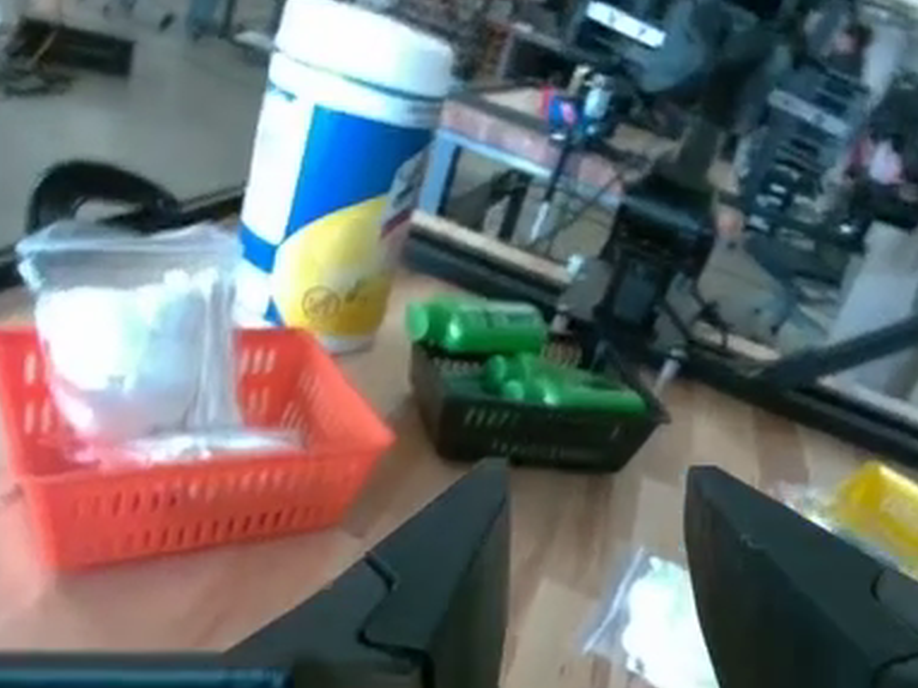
Query: The gripper needs to line up with the dark bin at pixel (533,427); what side-to-side move does that take (meters)?
Result: left 0.010 m
Query: How far must the end effector move forward until its tips are level with the dark bin at pixel (533,427) (meters)?
Result: roughly 0.327 m
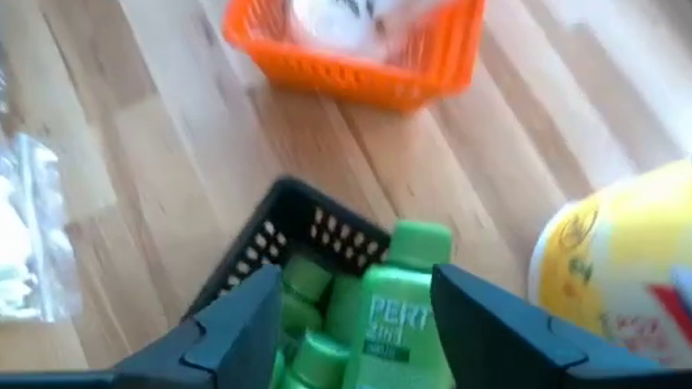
Query: The gripper needs to line up with the green bottle at pixel (394,337); what side-to-side move does that take (meters)?
Result: right 0.013 m
Query: How far must the end effector move forward until its tips are level with the green bottle at pixel (394,337) (meters)?
Result: roughly 0.020 m
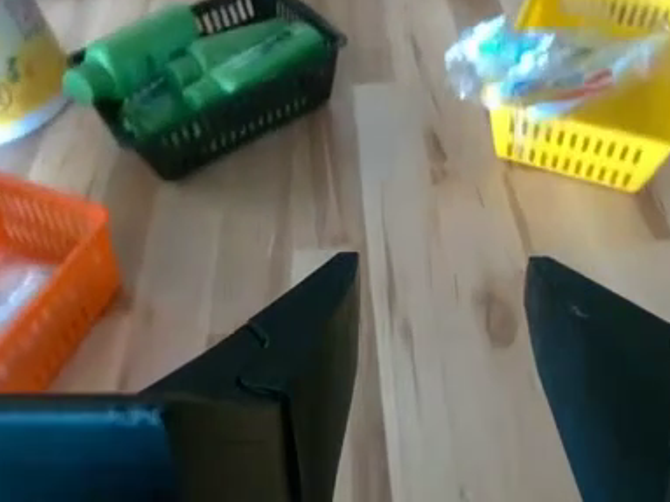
Query: The gripper needs to line up with the wrapped toothbrushes at pixel (546,53); what side-to-side move does that take (meters)?
Result: right 0.068 m
Query: How far must the end effector move forward until its tips are level with the yellow bin at pixel (585,144) (meters)?
Result: roughly 0.215 m
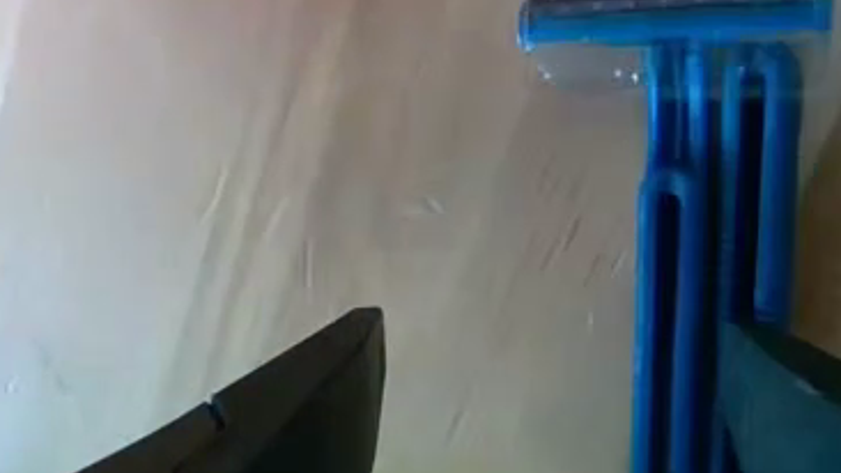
Query: The gripper needs to line up with the razor at pixel (699,269); what side-to-side move does that take (meters)?
Result: right 0.020 m
